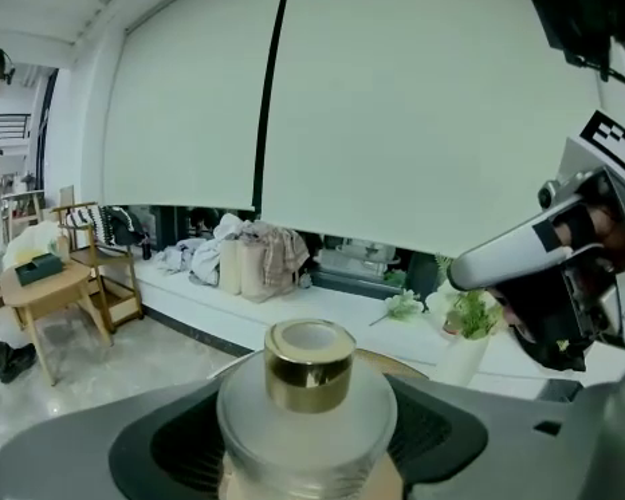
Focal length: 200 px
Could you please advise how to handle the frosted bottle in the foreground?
Hold it gently but securely around its body and keep it upright, in case it is fragile.
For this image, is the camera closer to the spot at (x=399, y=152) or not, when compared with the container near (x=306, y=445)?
no
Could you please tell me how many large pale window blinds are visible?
There are two large pale blinds, separated by a dark vertical strip.
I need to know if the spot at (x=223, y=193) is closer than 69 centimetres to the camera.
no
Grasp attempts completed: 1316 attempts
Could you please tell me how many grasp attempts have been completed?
A total of 1316 grasp attempts have been completed.
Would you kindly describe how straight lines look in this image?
The view has wide-angle distortion, so some straight edges appear curved.
